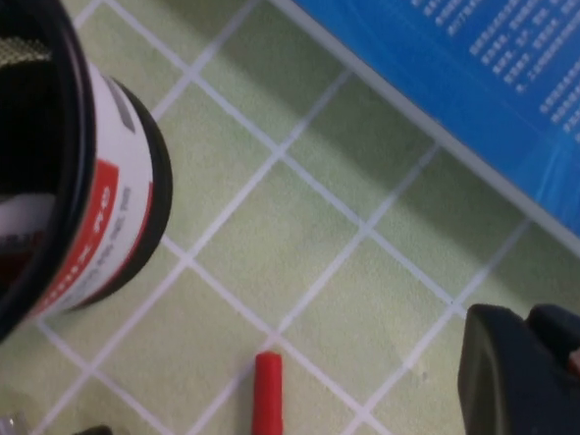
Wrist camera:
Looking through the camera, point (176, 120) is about 20 centimeters away.
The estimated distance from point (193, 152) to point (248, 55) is 4 centimeters.
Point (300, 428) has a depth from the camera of 20 centimeters.
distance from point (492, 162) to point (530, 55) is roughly 3 centimeters
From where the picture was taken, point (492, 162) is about 17 centimeters away.
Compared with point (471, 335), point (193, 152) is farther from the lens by 9 centimeters.
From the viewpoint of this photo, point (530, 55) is 17 centimeters away.
